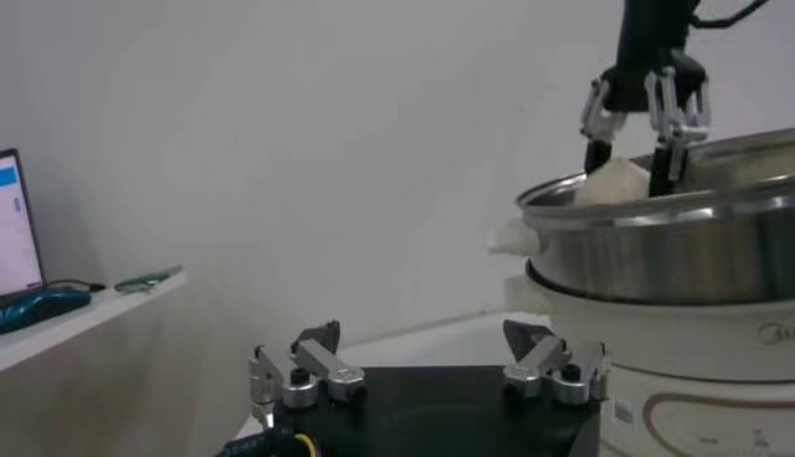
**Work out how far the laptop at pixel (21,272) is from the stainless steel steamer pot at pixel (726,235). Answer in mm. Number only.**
937

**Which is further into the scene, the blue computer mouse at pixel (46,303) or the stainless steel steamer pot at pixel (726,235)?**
blue computer mouse

